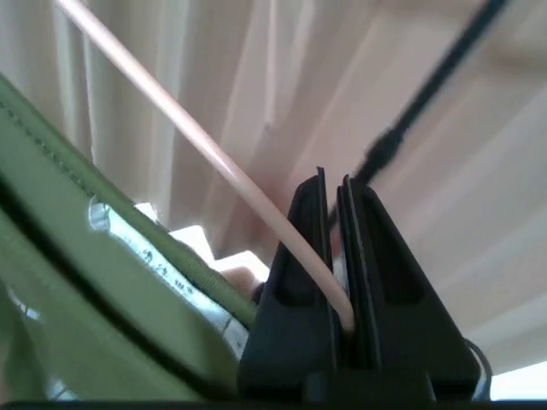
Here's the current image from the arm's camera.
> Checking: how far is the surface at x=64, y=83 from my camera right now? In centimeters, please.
80.6 cm
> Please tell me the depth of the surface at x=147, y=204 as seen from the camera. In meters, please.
1.103 m
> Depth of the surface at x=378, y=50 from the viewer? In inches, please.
21.7 in
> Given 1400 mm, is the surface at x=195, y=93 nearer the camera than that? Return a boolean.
true
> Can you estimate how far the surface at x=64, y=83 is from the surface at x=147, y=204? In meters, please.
0.396 m
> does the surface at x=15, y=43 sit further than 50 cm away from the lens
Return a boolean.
true
